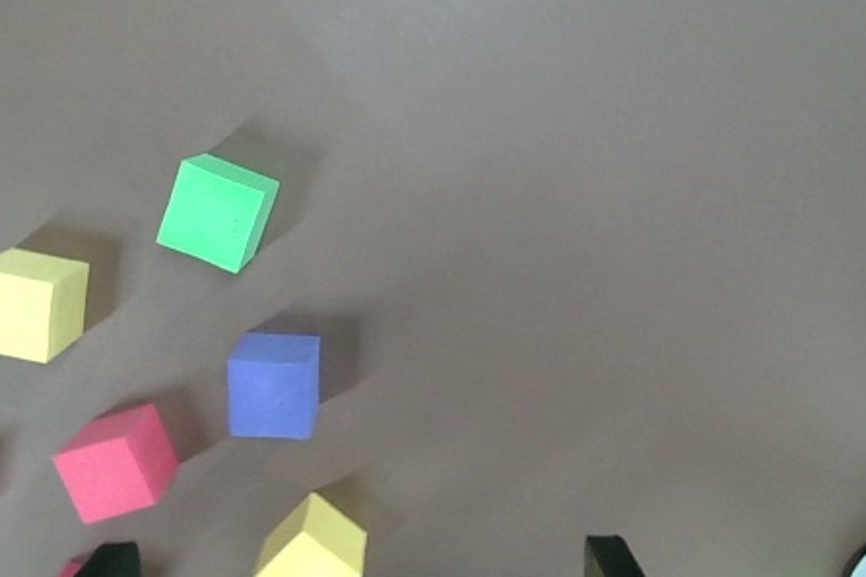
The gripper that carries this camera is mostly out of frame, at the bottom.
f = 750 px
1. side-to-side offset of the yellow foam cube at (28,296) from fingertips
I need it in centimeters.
25.6 centimeters left.
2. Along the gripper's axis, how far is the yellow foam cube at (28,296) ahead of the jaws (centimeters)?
36.6 centimeters.
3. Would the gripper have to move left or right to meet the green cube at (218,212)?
Left.
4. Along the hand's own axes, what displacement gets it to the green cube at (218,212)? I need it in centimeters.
11.9 centimeters left / 6.4 centimeters up / 35.9 centimeters forward.
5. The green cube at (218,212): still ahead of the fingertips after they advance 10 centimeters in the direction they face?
Yes.
